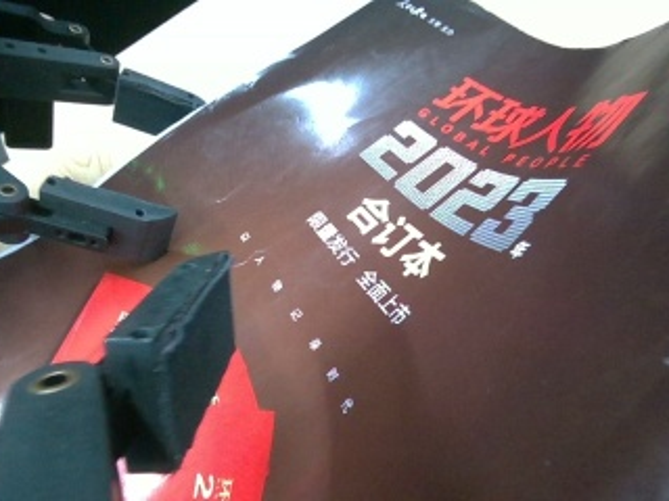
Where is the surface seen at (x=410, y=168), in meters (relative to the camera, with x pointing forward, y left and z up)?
(0.151, -0.026, 0.028)

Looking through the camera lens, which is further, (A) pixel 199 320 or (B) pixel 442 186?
(B) pixel 442 186

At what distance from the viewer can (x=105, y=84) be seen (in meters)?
0.191

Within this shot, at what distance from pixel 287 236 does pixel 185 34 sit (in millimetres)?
238

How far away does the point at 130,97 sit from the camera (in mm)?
193

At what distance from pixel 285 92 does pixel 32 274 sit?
12.2 cm

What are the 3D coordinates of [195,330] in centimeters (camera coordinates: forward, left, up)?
(7.3, 2.2, -1.3)

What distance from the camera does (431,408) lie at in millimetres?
110

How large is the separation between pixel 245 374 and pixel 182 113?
122mm

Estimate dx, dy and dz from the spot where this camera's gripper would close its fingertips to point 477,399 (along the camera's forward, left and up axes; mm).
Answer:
(-6, -23, -29)

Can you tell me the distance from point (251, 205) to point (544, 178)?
0.318ft

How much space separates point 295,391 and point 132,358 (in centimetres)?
7.0

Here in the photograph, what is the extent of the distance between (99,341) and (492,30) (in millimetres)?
181

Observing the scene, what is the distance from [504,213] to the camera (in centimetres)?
13.1

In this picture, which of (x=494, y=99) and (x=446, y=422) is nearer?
(x=446, y=422)

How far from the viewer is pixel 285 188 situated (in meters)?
0.163

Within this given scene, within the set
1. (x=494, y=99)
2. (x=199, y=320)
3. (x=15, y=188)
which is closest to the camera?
(x=199, y=320)

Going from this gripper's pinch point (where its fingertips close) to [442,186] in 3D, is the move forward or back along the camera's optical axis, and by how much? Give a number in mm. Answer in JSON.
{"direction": "forward", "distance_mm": 31}

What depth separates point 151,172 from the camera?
0.183 m

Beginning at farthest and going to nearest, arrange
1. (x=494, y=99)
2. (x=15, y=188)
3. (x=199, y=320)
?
(x=494, y=99) > (x=15, y=188) > (x=199, y=320)

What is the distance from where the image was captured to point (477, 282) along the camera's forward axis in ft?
0.403

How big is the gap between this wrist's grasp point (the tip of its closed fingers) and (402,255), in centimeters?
2.5

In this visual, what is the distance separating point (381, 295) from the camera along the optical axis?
0.430 feet

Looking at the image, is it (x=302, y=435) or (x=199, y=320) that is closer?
(x=199, y=320)

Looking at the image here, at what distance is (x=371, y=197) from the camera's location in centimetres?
15.0

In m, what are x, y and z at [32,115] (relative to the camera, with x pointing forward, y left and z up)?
(0.193, 0.127, 0.057)

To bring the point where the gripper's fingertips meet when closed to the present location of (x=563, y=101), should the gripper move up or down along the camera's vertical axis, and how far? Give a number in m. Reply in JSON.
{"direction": "up", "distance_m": 0.055}
